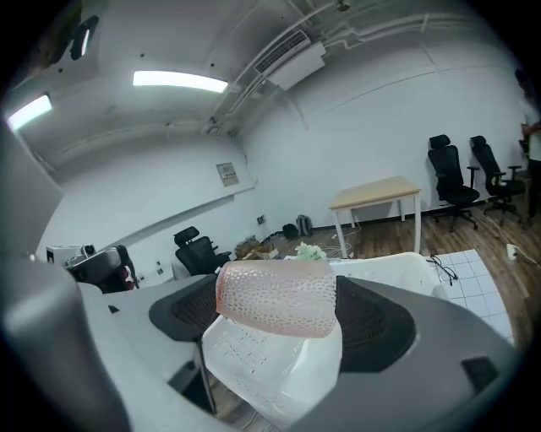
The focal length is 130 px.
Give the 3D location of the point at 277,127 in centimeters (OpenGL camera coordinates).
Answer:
(13.3, 187.3, -242.8)

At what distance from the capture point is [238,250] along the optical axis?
268.6 cm

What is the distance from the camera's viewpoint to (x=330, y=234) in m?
2.366

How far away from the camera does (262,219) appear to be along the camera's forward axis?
345.3 centimetres

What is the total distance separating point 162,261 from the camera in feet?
5.629

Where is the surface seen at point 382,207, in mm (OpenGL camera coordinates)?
(1922, 121, -1805)

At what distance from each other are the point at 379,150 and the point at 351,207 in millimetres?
1277

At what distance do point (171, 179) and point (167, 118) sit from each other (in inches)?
46.57

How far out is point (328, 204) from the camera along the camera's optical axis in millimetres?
2409

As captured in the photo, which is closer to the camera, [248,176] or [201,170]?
[201,170]

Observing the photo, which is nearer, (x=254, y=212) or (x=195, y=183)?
(x=195, y=183)

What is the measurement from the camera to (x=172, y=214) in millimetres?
1951

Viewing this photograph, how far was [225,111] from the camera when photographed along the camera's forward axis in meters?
2.234

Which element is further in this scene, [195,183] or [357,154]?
[195,183]

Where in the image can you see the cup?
(272, 295)

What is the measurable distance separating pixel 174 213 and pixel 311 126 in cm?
295.4

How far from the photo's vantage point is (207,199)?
97.08 inches

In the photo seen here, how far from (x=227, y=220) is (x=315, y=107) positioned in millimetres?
2876
